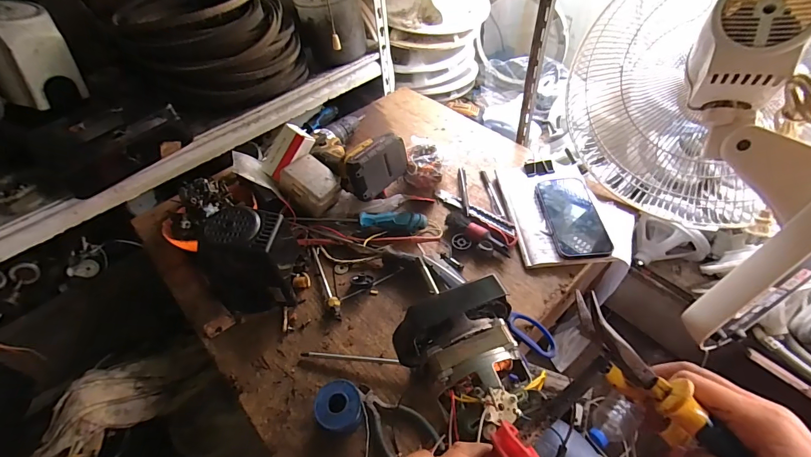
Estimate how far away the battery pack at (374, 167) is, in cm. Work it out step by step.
Edge pixels: (375, 137), (375, 199)
True size across the view ~ 10.6 cm
Apparent size = 199 - 137 = 62 px
Focal length ~ 380 px
Depth = focal length * true size / apparent size = 380 * 10.6 / 62 = 65.0 cm
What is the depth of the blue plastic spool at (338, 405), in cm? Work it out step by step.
Edge pixels: (339, 379), (339, 432)
True size across the view ~ 6.4 cm
Apparent size = 432 - 379 = 53 px
Depth = focal length * true size / apparent size = 380 * 6.4 / 53 = 45.9 cm
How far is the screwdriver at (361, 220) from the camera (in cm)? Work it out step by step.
Edge pixels: (294, 219), (426, 227)
True size across the view ~ 22.5 cm
Apparent size = sqrt((426 - 294)**2 + (227 - 219)**2) = 132 px
Depth = focal length * true size / apparent size = 380 * 22.5 / 132 = 64.8 cm
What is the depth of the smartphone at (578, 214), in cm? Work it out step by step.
Edge pixels: (555, 179), (589, 258)
True size across the view ~ 14.1 cm
Apparent size = sqrt((589 - 555)**2 + (258 - 179)**2) = 86 px
Depth = focal length * true size / apparent size = 380 * 14.1 / 86 = 62.3 cm
